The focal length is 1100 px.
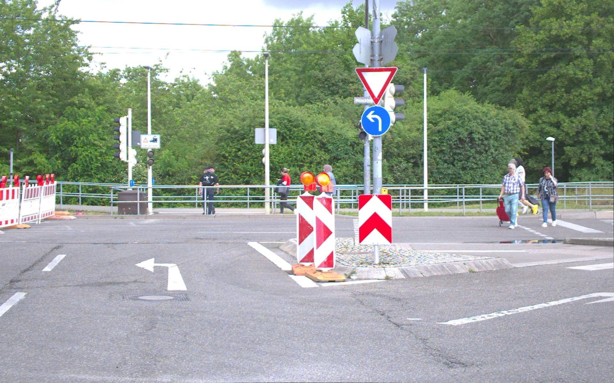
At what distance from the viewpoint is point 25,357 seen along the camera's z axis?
9.12m

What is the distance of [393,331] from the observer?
35.7 feet

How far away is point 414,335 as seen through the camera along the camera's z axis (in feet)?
34.6

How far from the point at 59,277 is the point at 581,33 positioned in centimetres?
6008

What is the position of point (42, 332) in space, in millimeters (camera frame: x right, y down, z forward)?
(-2510, 1380, 10487)

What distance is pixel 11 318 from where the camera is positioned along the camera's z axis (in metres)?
11.5

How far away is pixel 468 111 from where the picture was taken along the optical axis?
5317 cm

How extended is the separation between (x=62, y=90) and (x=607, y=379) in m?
49.8

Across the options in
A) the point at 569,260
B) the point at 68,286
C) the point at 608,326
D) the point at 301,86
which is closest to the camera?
the point at 608,326

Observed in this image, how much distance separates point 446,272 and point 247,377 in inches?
328

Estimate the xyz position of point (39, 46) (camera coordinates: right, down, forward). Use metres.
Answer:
(-12.12, -6.41, 49.92)

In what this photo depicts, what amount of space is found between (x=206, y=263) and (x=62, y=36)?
34.5 meters

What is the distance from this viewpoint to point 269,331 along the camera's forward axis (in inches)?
427

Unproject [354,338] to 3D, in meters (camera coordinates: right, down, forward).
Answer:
(0.47, 1.42, 10.37)

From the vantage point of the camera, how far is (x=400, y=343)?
33.1ft

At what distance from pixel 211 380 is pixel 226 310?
424 cm

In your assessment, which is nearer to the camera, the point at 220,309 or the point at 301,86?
the point at 220,309

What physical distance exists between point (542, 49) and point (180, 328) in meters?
65.1

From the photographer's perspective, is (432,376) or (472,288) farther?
(472,288)

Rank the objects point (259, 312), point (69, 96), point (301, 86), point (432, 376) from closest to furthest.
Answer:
point (432, 376), point (259, 312), point (69, 96), point (301, 86)

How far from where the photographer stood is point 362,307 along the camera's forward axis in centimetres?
1282

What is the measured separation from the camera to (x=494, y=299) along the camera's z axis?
1373 cm

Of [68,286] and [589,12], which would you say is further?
[589,12]
